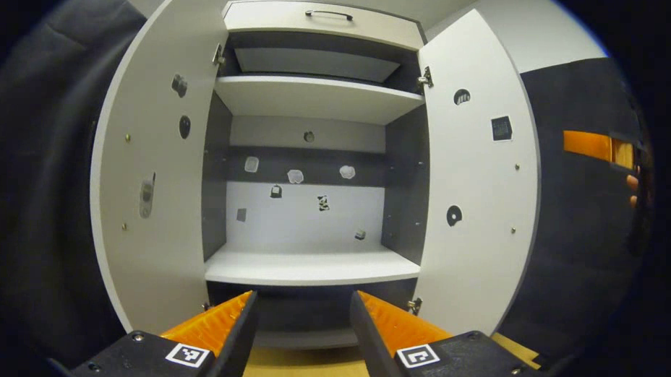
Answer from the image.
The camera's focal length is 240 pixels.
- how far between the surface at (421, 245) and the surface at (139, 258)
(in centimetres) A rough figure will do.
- Around 52 cm.
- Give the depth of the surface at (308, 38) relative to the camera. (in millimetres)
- Estimated at 445 mm.
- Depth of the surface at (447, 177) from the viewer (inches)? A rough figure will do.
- Roughly 16 in from the viewpoint.
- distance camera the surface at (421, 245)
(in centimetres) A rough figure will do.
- Close to 49 cm.
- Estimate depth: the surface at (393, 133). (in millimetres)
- Estimated at 654 mm.
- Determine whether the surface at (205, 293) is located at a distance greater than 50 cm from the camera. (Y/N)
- N
